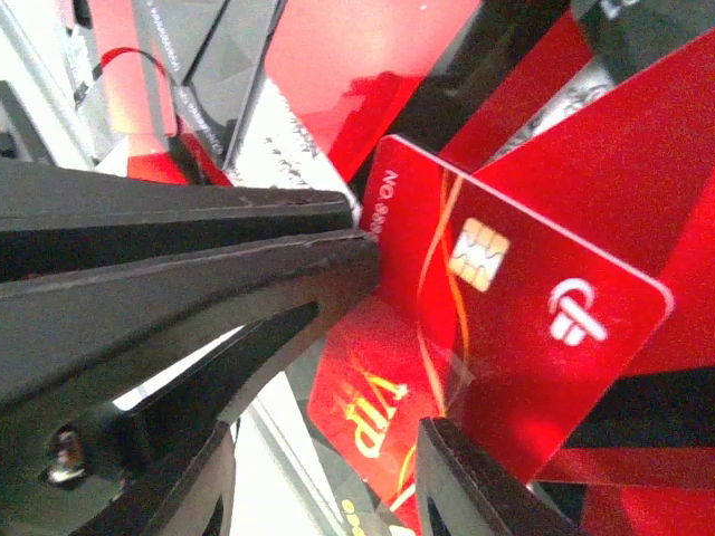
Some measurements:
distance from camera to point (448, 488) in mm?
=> About 76 mm.
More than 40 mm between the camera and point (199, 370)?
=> Yes.
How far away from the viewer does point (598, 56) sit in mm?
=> Depth: 63 mm.
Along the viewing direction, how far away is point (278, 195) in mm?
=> Estimated at 92 mm.
